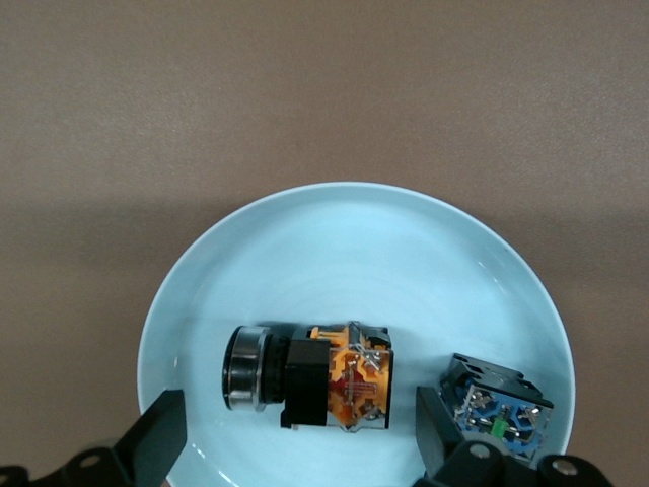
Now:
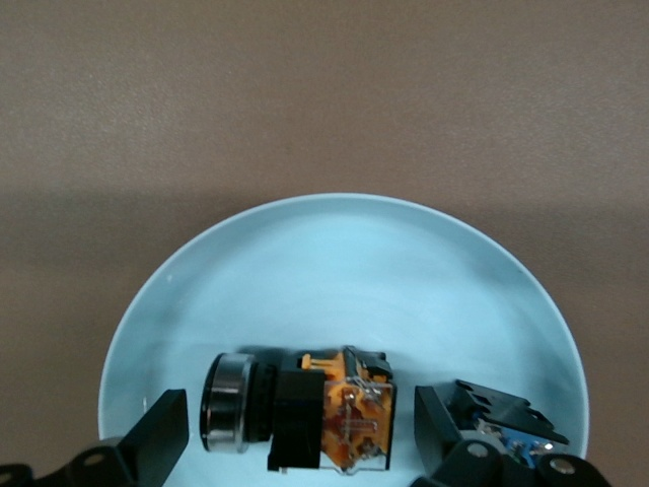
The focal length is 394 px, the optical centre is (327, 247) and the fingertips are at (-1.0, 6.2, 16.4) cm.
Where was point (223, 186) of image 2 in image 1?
[242, 179]
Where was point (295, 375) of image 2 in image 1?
[304, 342]
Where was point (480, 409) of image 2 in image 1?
[472, 376]
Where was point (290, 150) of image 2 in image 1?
[300, 146]
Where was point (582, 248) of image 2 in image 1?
[570, 230]
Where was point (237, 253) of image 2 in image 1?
[254, 237]
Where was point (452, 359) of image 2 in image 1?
[450, 334]
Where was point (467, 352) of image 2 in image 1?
[464, 329]
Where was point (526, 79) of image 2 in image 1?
[513, 76]
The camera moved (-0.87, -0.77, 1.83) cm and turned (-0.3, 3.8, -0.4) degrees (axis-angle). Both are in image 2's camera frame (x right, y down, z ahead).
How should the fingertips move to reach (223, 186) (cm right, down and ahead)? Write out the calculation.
Same point in image 1: (242, 179)
Lens distortion: small
Corrected for the turn = (242, 179) rotated by (0.3, -3.8, 0.4) degrees = (215, 175)
Disparity in y = 175 - 186 = -11 px
Pixels from centre = 175 - 247 = -72 px
Depth = (focal length * move down - pixels from centre * move ahead) / disparity = (394 * (-0.77) - (-72) * 1.83) / (-11) = (-303.38 - (-131.76)) / (-11) = -171.62 / (-11) = 15.6 cm
Right of the camera = (x - centre x) * depth / focal length = (223 - 327) * 15.6 / 394 = -4.1 cm
Down from the camera = (y - centre y) * depth / focal length = (186 - 247) * 15.6 / 394 = -2.4 cm
Offset = (right, down, depth) - fingertips = (-4.1, -2.4, 15.6) - (-1.0, 6.2, 16.4) = (-3.1, -8.6, -0.8) cm
Is that point where the fingertips would close? no
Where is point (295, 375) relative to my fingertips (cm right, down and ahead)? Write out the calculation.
Same point in image 1: (304, 342)
Lens distortion: small
Corrected for the turn = (304, 342) rotated by (0.3, -3.8, 0.4) degrees = (277, 340)
Disparity in y = 340 - 375 = -35 px
Pixels from centre = 340 - 247 = 93 px
Depth = (focal length * move down - pixels from centre * move ahead) / disparity = (394 * (-0.77) - 93 * 1.83) / (-35) = (-303.38 - 170.19) / (-35) = -473.57 / (-35) = 13.5 cm
Right of the camera = (x - centre x) * depth / focal length = (295 - 327) * 13.5 / 394 = -1.1 cm
Down from the camera = (y - centre y) * depth / focal length = (375 - 247) * 13.5 / 394 = 4.4 cm
Offset = (right, down, depth) - fingertips = (-1.1, 4.4, 13.5) - (-1.0, 6.2, 16.4) = (-0.1, -1.8, -2.9) cm
Is that point where the fingertips would close? no
